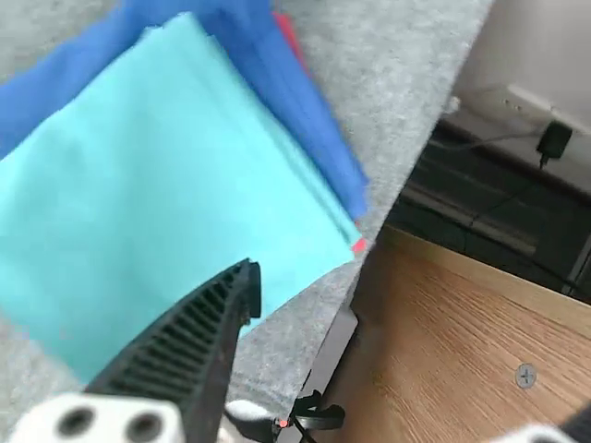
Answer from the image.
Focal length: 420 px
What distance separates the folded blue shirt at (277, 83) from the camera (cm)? I'd estimate 24 cm.
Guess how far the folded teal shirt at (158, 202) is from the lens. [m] Maybe 0.23 m.
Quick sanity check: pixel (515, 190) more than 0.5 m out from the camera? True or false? True
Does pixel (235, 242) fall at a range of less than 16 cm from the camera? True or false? False
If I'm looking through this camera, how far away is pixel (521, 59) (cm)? About 50 cm.
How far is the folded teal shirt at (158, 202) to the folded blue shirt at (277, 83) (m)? That's roughly 0.09 m.
